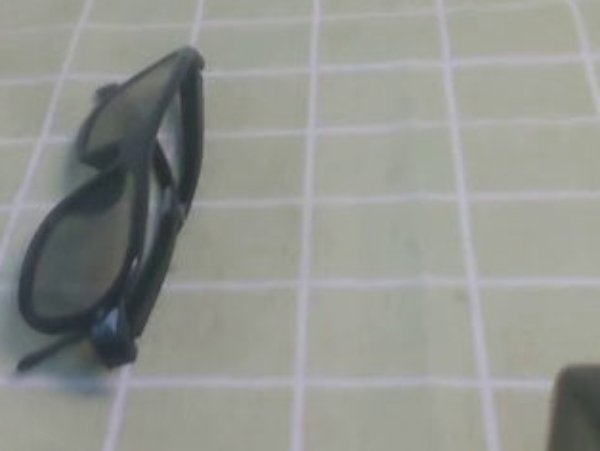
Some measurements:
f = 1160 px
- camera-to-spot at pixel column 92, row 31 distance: 48.0 centimeters
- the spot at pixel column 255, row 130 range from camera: 41.6 centimeters
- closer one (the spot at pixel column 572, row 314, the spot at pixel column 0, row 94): the spot at pixel column 572, row 314
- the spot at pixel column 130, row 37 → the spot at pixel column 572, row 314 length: 22.6 centimeters
